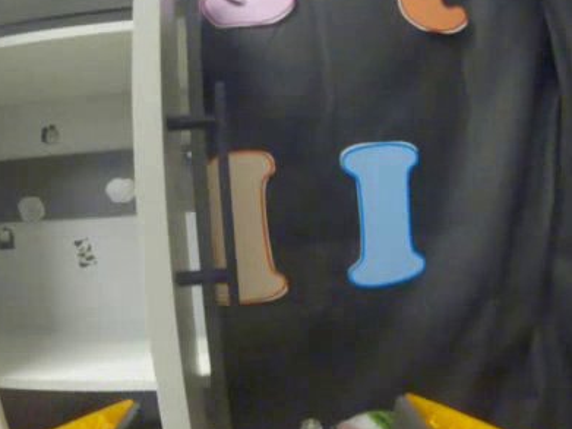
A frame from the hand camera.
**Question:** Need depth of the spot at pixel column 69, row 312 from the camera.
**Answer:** About 71.4 centimeters.

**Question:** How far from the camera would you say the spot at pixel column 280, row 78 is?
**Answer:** About 86.0 centimeters.

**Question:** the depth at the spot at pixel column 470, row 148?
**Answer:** About 88.0 centimeters.

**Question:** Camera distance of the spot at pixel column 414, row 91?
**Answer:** About 88.1 centimeters.

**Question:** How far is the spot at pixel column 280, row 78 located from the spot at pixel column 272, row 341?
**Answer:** About 57.3 centimeters.

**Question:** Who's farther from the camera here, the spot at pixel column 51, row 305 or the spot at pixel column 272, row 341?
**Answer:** The spot at pixel column 272, row 341.

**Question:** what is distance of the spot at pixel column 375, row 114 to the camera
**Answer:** About 87.8 centimeters.

